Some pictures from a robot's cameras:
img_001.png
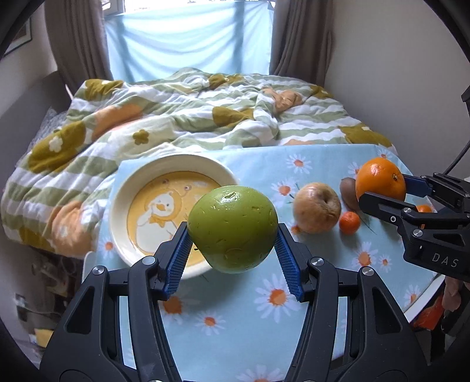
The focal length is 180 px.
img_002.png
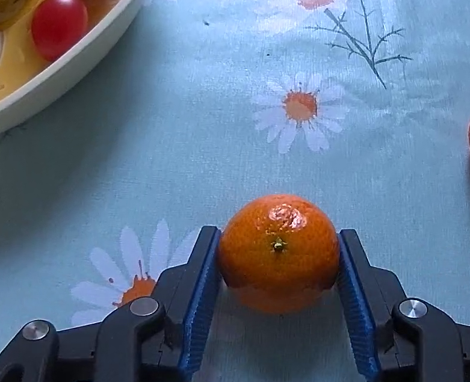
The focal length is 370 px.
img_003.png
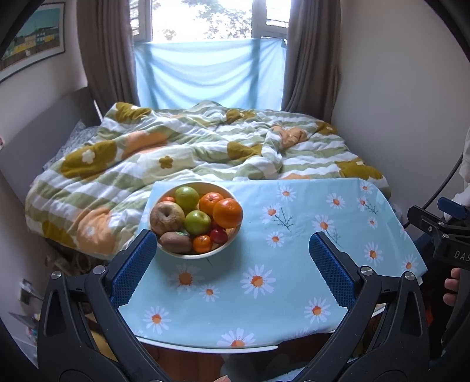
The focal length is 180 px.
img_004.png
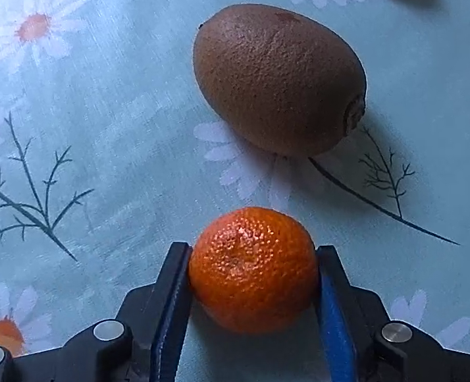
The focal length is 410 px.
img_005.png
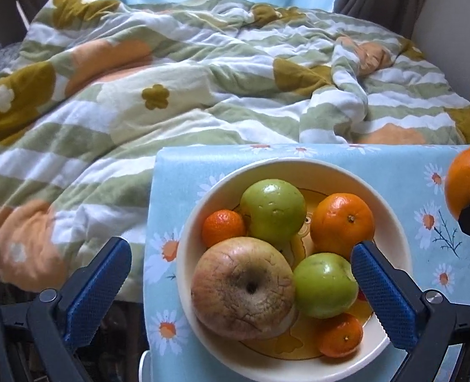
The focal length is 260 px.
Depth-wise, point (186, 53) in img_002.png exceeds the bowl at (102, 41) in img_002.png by 1.2 inches.
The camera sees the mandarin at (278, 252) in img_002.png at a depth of 3.9 inches.
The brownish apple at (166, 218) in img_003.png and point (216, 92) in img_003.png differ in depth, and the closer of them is the brownish apple at (166, 218) in img_003.png.
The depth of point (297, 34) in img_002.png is 6.5 inches.
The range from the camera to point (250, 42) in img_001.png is 45.0 inches.
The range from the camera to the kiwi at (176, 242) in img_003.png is 11.7 inches.
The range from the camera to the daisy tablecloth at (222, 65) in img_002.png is 6.4 inches.
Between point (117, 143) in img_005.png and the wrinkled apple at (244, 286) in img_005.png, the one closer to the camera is the wrinkled apple at (244, 286) in img_005.png.
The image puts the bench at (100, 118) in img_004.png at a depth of 6.0 inches.
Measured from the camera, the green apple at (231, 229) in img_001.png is 3.4 inches away.
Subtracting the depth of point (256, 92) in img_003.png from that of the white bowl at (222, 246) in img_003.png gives -46.4 inches.
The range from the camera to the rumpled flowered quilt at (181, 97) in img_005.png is 22.5 inches.
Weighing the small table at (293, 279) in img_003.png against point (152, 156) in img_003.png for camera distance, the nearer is the small table at (293, 279) in img_003.png.
